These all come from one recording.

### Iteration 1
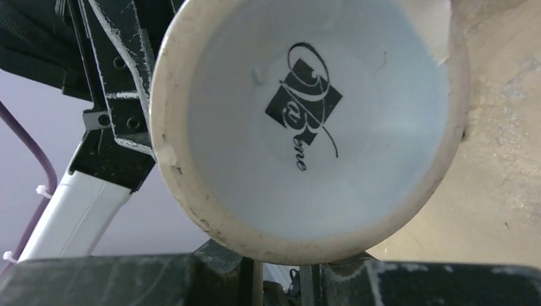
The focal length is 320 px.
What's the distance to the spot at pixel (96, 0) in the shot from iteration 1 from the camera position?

14.4 cm

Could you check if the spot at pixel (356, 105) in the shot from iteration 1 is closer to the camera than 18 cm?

yes


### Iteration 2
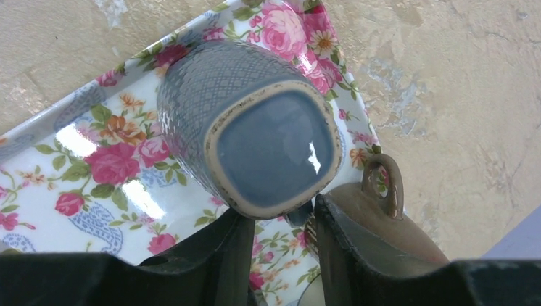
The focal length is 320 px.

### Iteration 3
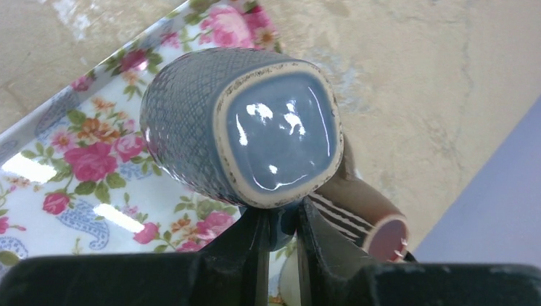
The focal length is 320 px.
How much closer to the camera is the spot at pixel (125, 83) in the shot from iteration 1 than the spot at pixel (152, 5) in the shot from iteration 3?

2.5 cm


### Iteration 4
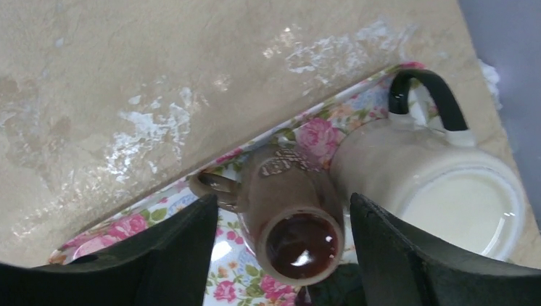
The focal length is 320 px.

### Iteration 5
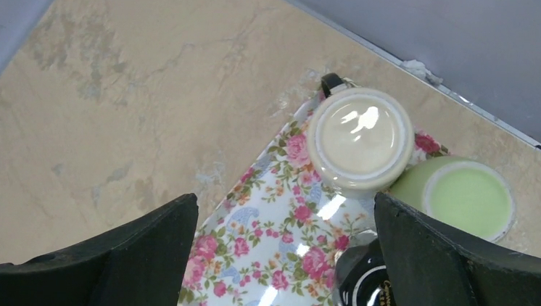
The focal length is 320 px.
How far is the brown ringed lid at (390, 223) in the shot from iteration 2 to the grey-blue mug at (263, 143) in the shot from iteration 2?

11.8 cm


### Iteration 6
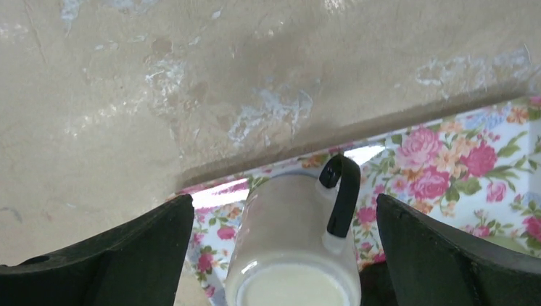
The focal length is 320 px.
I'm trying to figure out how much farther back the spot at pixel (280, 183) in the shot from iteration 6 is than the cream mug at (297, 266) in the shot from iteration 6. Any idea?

6.4 cm

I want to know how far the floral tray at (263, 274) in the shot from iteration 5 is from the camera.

32.3 cm

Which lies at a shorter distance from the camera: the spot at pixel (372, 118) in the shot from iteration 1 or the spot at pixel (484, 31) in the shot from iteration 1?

the spot at pixel (372, 118) in the shot from iteration 1

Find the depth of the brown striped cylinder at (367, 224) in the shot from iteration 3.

18.2 cm

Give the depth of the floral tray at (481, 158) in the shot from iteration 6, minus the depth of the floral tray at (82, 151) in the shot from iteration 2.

6.7 cm

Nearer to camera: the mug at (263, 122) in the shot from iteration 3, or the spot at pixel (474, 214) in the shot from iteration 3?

the mug at (263, 122) in the shot from iteration 3

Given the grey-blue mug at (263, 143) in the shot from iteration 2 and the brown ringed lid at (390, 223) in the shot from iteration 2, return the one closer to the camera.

the grey-blue mug

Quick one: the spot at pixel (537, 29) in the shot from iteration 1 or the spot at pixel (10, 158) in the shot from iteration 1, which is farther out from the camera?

the spot at pixel (10, 158) in the shot from iteration 1

